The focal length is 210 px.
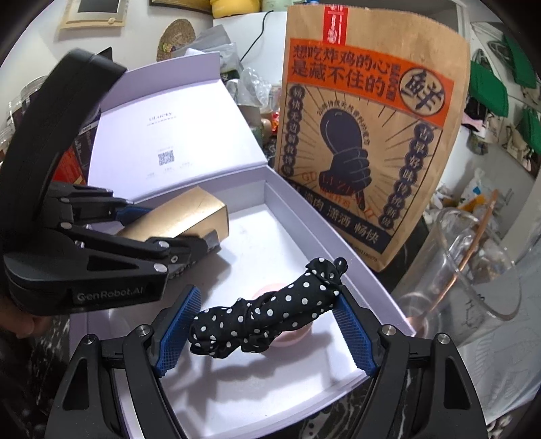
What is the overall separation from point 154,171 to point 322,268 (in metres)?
0.200

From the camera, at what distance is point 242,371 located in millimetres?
128

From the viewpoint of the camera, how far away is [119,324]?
5.76 inches

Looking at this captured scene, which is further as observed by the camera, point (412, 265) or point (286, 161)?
point (286, 161)

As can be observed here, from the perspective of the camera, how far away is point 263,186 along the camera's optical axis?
24.8cm

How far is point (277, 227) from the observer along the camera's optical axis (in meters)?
0.234

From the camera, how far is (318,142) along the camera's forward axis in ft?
0.563

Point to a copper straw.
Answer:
(469, 251)

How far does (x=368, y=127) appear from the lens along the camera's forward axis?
13.1cm

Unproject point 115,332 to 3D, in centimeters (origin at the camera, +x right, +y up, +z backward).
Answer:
(-14.1, -9.5, -14.0)

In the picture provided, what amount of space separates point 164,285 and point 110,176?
0.621 feet

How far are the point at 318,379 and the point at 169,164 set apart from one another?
0.818 feet

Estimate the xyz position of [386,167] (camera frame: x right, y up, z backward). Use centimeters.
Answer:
(9.3, 4.9, -13.7)

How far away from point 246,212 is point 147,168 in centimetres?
13.1

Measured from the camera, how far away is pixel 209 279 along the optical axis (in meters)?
0.187

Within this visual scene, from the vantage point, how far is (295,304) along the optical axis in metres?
0.095

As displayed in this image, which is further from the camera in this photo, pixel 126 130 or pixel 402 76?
pixel 126 130

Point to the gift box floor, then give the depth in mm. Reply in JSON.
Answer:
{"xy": [271, 398], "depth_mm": 113}

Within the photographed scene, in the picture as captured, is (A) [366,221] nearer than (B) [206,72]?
Yes
